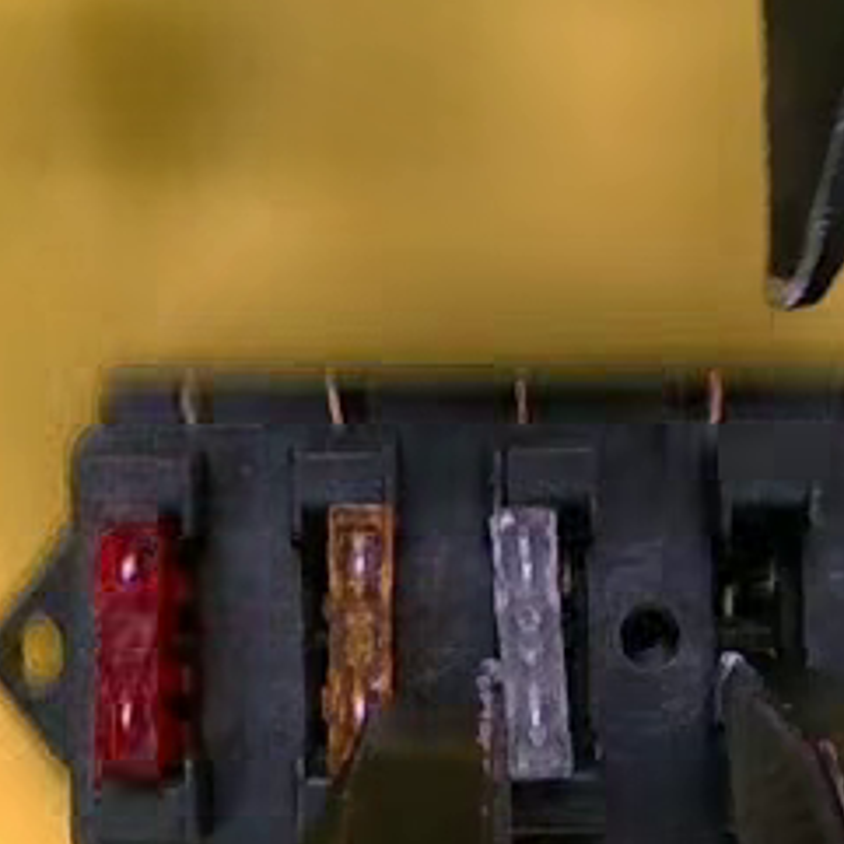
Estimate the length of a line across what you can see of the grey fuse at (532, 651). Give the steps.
Actual size ≈ 2.3 cm
Edges: (523, 507), (540, 780)
Apparent size = √((540 - 523)² + (780 - 507)²) = 274 px
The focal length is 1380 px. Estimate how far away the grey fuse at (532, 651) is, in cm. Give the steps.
Depth = focal length · actual size / apparent size = 1380 · 2.3 / 274 = 11.6 cm
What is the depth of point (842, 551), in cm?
11.8
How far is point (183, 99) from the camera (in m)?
0.136
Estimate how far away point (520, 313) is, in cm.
13.8
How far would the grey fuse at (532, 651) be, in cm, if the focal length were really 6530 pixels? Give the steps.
Depth = focal length · actual size / apparent size = 6530 · 2.3 / 274 = 54.8 cm
